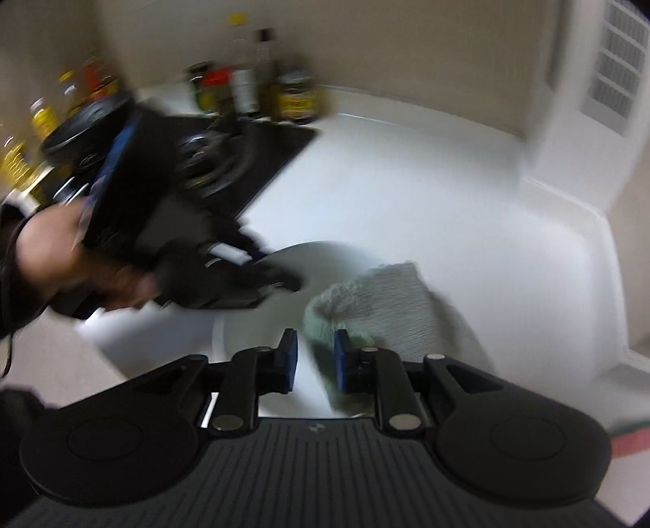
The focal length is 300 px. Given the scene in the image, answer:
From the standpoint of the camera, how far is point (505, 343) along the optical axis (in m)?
0.271

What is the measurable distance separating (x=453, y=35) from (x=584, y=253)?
0.408 m

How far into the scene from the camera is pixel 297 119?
0.523 metres

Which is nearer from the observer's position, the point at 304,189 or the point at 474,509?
the point at 474,509

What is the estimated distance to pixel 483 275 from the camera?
12.81 inches

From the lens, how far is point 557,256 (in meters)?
0.331

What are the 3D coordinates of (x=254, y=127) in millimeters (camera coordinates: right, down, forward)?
(-154, -306, 544)

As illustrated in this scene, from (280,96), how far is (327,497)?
61.3 centimetres

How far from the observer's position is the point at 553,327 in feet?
0.900

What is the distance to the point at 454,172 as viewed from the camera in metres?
0.437

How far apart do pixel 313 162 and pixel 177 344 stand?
0.345 meters

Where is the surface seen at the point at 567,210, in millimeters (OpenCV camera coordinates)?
(358, -103, 343)

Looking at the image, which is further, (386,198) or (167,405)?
(386,198)

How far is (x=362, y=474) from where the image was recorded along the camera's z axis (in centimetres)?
4.6

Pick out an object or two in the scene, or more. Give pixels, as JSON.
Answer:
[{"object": "cloth", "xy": [378, 301]}, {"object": "bowl", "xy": [260, 337]}]

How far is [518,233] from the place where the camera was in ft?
1.177

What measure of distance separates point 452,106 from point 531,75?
0.560ft

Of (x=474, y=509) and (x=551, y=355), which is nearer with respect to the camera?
(x=474, y=509)
